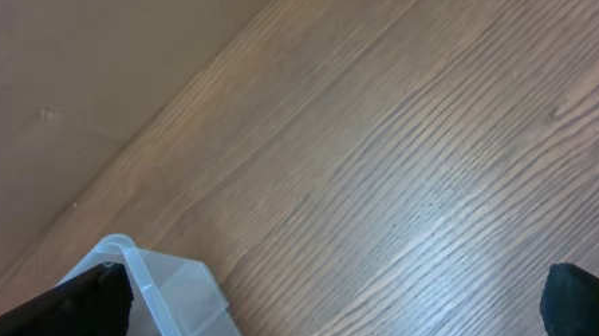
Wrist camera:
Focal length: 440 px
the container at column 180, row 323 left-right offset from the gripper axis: 134 mm left
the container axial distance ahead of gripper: 205 mm
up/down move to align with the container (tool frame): 245 mm down
